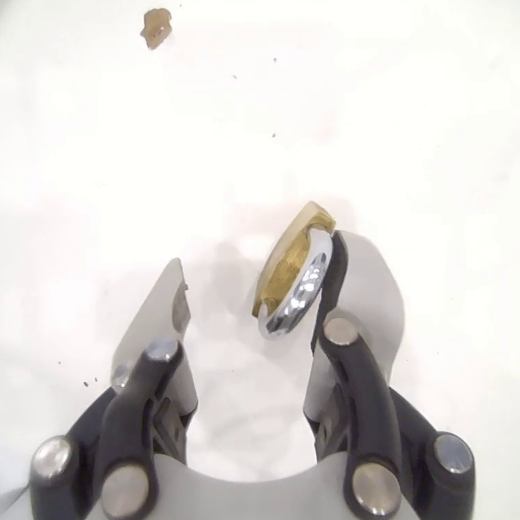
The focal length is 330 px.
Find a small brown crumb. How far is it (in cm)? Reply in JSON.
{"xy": [156, 29], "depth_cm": 12.4}
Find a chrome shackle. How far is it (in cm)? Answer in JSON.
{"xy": [302, 301], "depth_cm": 8.3}
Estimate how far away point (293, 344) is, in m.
0.160
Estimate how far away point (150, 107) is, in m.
0.133
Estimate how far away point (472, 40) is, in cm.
11.8
